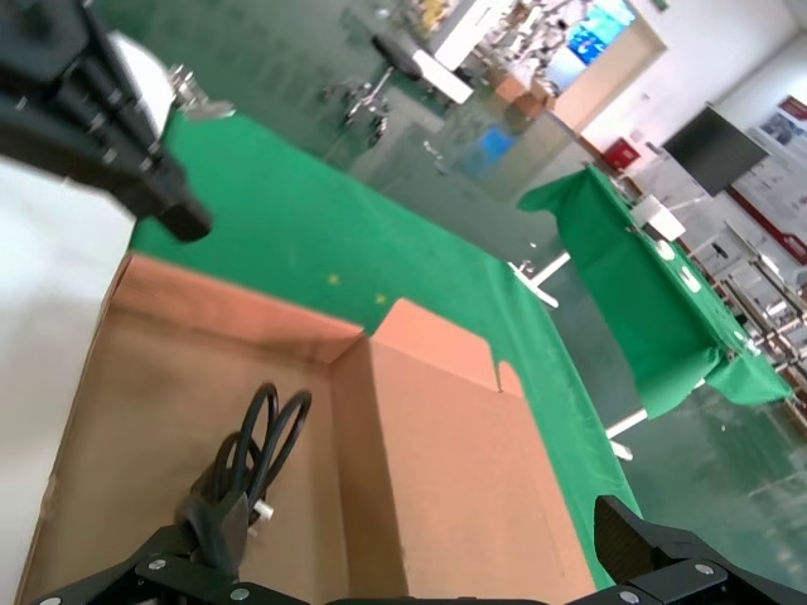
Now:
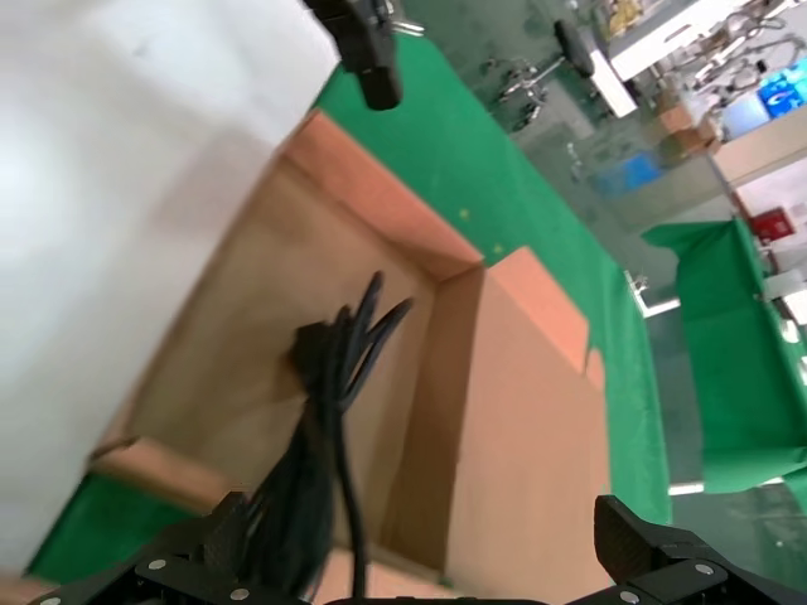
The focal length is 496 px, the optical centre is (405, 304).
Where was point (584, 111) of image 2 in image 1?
[428, 107]
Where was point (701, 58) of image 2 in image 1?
[511, 31]
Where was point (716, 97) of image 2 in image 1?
[536, 60]
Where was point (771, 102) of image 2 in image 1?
[581, 51]
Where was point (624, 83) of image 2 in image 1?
[454, 72]
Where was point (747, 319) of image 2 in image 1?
[629, 252]
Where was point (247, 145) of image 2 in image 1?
[69, 311]
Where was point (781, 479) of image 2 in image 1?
[703, 381]
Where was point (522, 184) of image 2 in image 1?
[383, 222]
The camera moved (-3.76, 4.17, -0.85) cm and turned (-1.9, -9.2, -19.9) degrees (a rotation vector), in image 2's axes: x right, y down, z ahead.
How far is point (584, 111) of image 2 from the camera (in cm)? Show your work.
Same point in image 1: (428, 107)
Lens distortion: small
Without the rotation = (428, 107) rotated by (1.9, 9.2, 19.9) degrees = (581, 116)
Disparity in y = 116 - 111 = 5 px, too small to triangulate
Depth by eye ~ 363.3 cm
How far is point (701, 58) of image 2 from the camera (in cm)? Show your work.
Same point in image 1: (511, 31)
Lens distortion: small
Without the rotation = (511, 31) rotated by (1.9, 9.2, 19.9) degrees = (699, 62)
Disparity in y = 62 - 58 = 4 px, too small to triangulate
Depth by eye ~ 458.7 cm
